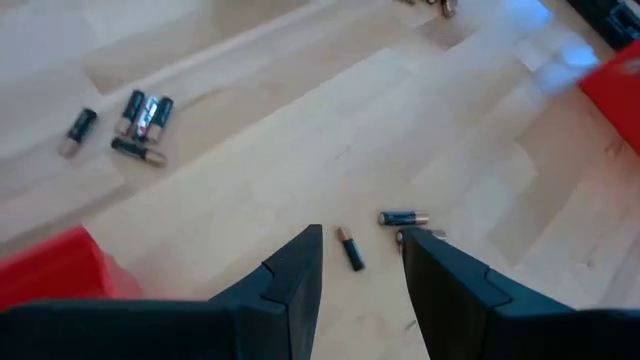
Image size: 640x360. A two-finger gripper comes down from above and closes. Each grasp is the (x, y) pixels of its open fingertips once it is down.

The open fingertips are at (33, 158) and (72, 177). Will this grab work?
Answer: No

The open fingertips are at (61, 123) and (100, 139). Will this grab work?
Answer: Yes

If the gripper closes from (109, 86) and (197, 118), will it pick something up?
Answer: Yes

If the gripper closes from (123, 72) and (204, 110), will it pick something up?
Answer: No

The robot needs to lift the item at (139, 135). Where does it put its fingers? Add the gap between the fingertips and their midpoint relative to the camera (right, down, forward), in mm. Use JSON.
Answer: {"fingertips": [[105, 119], [176, 135]], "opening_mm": 59, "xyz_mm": [-159, -49, 282]}

